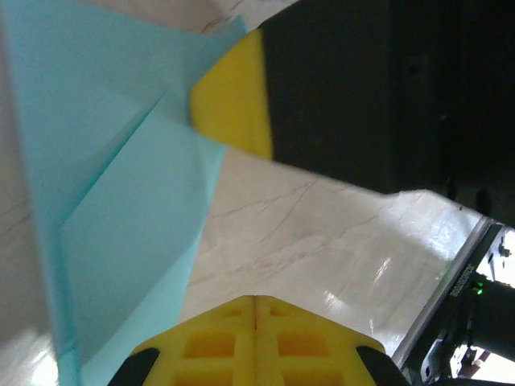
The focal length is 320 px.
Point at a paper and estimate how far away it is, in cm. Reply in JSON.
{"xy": [93, 68], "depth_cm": 9.2}
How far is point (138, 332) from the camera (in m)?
0.111
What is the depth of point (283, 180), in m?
0.145
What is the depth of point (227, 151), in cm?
12.4
